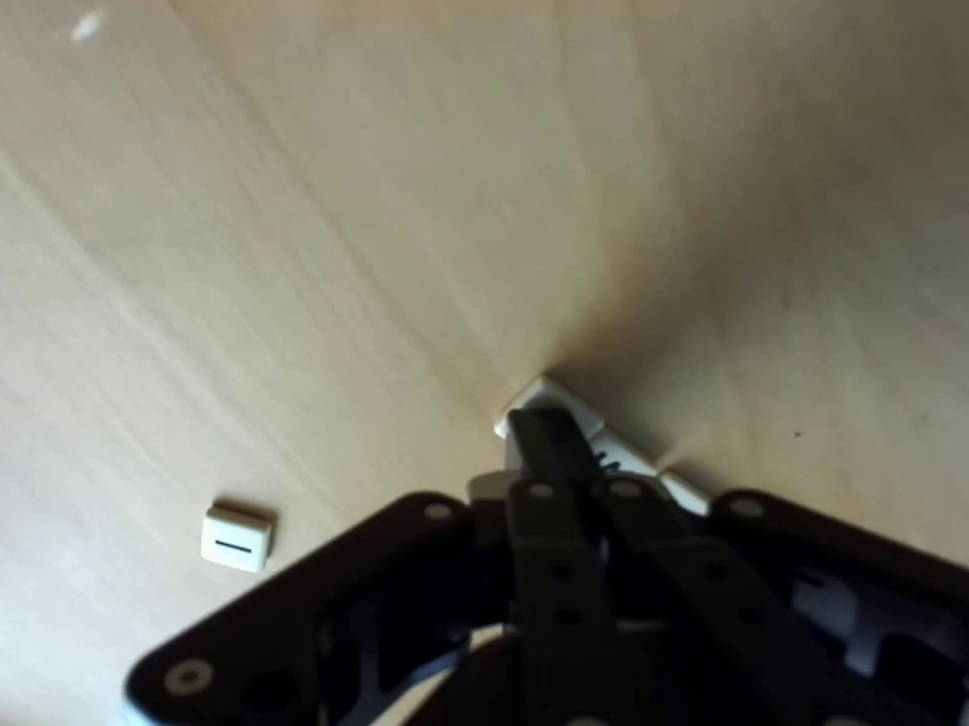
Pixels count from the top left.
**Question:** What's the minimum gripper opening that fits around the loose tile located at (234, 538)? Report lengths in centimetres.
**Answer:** 1.9 centimeters

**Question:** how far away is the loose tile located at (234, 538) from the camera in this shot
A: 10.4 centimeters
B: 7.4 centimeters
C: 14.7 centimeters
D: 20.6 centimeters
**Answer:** D: 20.6 centimeters

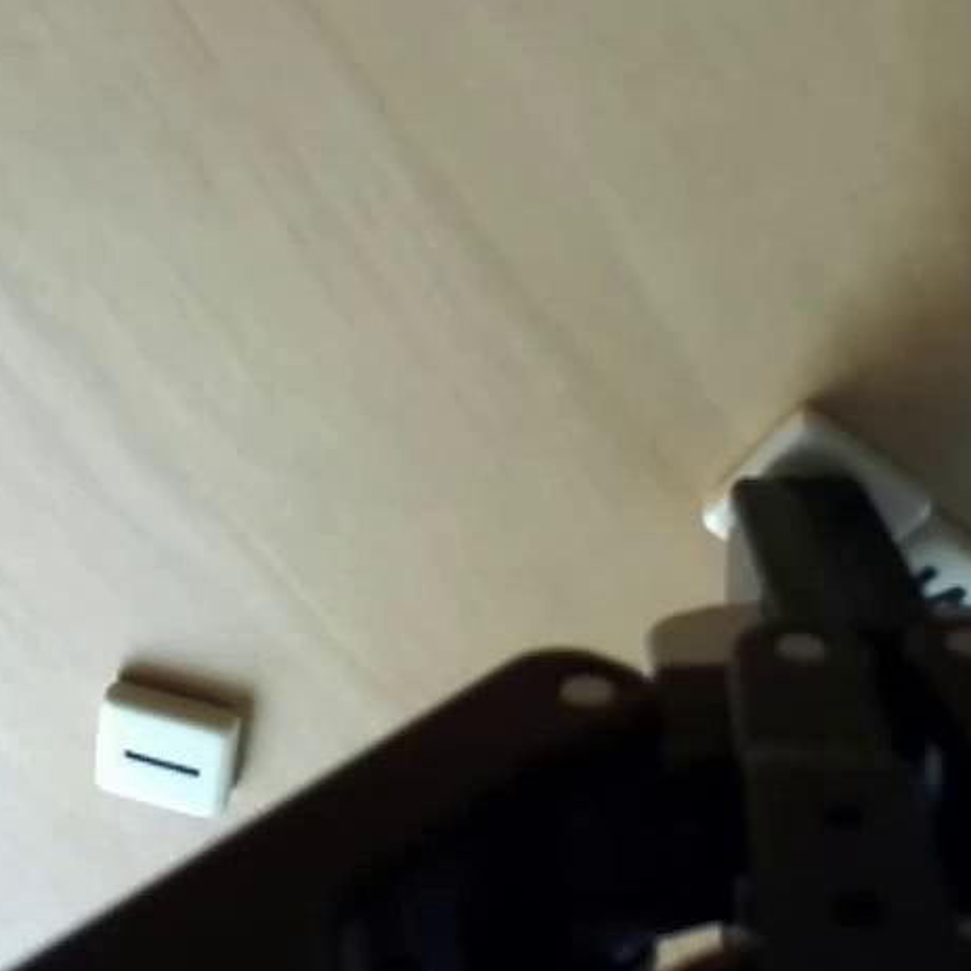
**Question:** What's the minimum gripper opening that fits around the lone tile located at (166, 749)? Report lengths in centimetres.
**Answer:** 1.8 centimeters

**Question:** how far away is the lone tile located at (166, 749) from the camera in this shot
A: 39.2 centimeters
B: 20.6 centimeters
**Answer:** B: 20.6 centimeters

